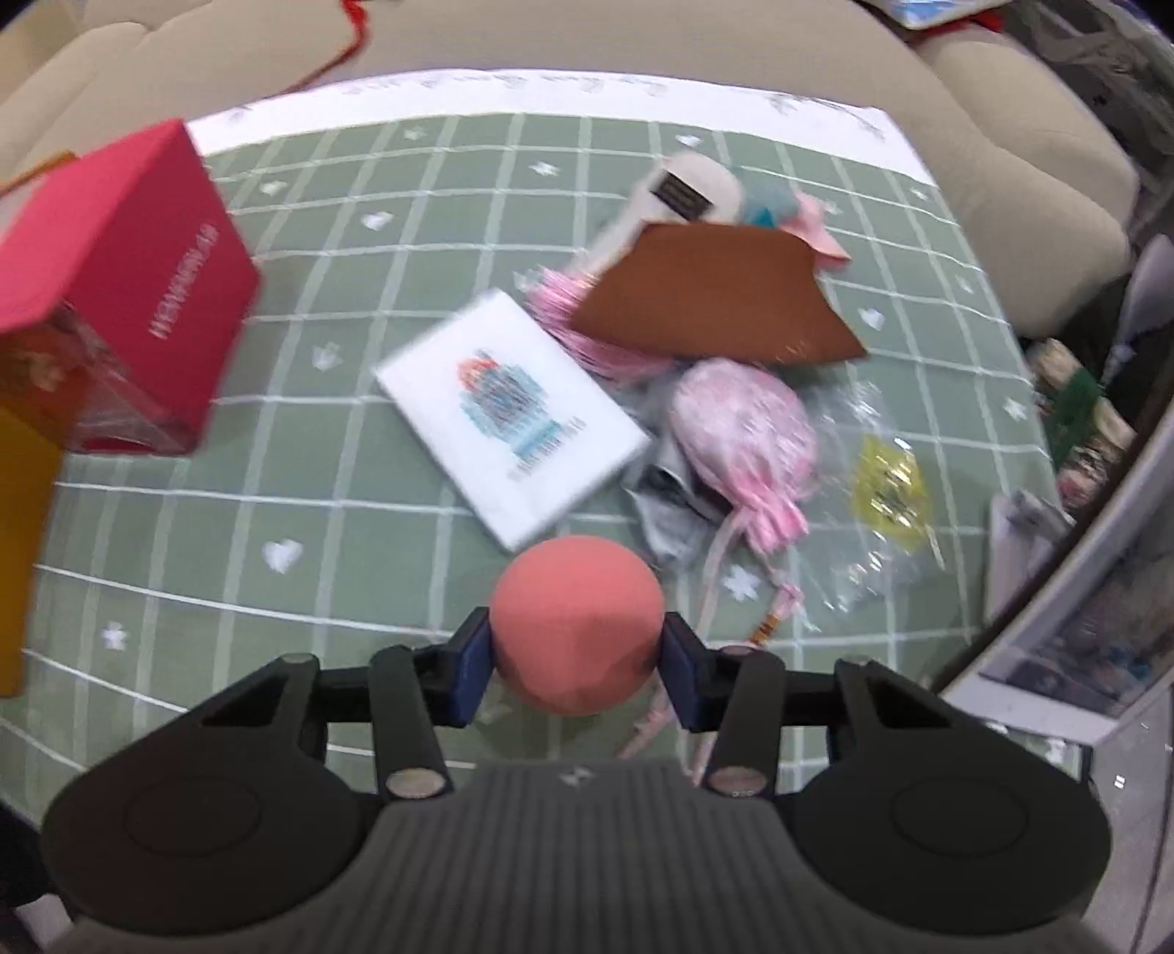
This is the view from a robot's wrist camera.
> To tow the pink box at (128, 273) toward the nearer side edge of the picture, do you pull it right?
no
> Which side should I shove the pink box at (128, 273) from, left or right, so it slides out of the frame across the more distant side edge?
left
